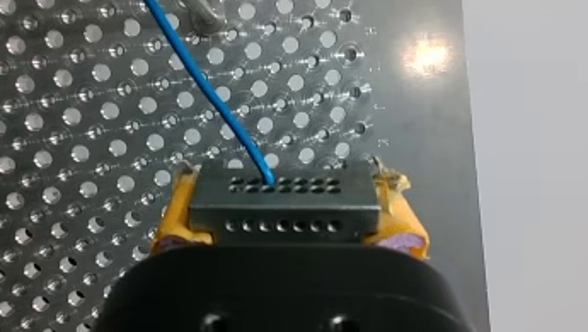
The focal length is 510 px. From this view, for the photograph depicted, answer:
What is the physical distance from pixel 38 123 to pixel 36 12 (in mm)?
62

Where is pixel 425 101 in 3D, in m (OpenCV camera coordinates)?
(0.078, -0.038, 0.306)

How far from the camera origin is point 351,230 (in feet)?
0.39

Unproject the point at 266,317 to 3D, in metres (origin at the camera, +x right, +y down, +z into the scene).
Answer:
(-0.004, 0.022, 0.075)

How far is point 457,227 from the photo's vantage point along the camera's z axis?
0.32 m

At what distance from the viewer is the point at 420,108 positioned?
306 millimetres

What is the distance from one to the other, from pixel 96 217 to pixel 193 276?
251 millimetres

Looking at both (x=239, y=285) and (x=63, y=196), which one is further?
(x=63, y=196)

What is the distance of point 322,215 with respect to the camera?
11.7cm

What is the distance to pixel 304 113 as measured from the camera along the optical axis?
30.4 centimetres

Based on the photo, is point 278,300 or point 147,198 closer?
point 278,300

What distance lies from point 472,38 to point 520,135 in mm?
70

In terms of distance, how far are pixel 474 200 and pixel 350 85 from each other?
106mm

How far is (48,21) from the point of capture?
0.29m

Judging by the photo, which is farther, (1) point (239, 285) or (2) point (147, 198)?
(2) point (147, 198)

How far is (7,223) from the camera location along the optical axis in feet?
0.98

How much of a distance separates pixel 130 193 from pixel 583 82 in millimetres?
291

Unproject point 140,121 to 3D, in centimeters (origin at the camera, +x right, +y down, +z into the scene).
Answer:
(-9.0, -2.6, 30.1)

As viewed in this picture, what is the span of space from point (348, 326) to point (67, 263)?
28.2cm

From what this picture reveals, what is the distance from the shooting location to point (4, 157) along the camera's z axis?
0.29 meters

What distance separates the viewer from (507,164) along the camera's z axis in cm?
33.3
